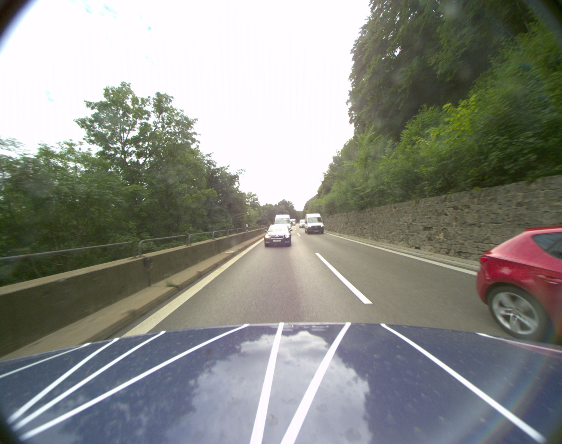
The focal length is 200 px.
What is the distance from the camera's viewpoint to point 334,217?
27.4m

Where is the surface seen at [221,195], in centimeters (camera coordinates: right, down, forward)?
(-1109, -526, 3610)

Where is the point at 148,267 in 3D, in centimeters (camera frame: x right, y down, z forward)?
(-320, 105, 473)

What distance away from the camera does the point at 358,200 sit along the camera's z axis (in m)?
17.2

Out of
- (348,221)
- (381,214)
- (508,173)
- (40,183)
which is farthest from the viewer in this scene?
(348,221)

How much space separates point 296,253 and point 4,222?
12.8 meters

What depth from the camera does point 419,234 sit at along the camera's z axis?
360 inches

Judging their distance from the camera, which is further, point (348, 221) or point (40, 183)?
point (348, 221)

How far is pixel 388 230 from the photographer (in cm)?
1201

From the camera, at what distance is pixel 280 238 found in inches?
489

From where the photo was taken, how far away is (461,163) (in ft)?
25.8

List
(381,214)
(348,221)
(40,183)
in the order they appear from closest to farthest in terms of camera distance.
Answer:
(40,183), (381,214), (348,221)

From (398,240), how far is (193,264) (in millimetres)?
10163

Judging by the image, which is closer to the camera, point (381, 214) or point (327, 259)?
point (327, 259)

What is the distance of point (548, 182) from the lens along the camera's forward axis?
17.6ft

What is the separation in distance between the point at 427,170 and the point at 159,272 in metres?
11.8

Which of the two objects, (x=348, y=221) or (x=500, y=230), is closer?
(x=500, y=230)

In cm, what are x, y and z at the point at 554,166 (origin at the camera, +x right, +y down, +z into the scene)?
(713, -151, 516)

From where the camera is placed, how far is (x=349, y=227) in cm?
1972

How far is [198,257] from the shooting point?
741 cm

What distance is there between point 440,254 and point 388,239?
28.6 feet

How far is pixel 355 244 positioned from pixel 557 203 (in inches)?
363

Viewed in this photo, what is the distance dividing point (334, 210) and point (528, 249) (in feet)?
86.1
